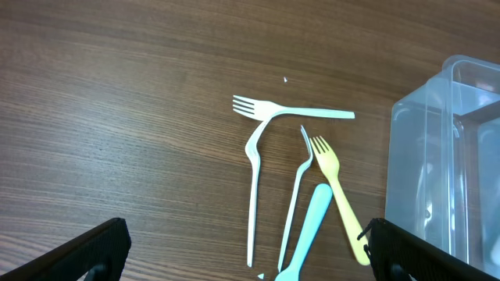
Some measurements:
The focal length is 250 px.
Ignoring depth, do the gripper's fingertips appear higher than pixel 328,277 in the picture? yes
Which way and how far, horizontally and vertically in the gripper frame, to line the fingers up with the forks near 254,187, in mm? right by 4; down by 107
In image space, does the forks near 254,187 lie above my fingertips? yes
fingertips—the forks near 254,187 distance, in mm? 203
